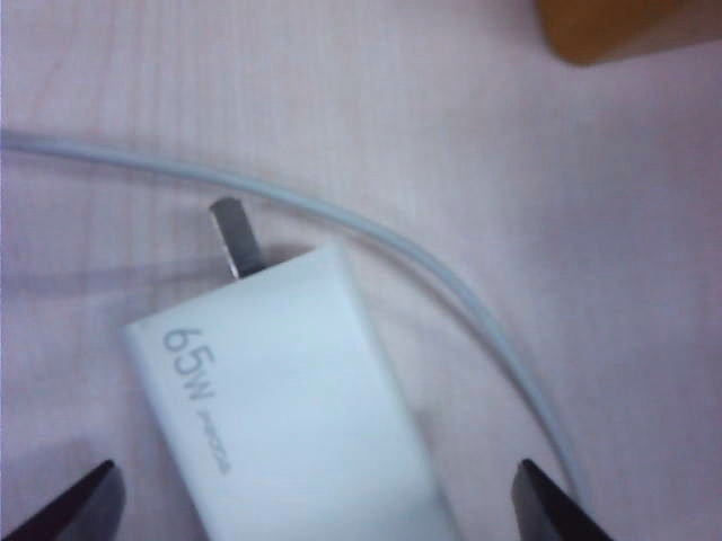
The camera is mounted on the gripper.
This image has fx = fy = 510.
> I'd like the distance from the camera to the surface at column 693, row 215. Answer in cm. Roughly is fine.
16 cm
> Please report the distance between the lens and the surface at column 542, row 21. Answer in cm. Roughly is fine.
15 cm
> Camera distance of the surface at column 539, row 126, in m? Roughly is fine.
0.15 m
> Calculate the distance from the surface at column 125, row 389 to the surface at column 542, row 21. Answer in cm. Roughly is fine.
15 cm
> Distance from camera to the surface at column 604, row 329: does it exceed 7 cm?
yes
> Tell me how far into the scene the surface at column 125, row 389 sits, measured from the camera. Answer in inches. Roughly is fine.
5 in
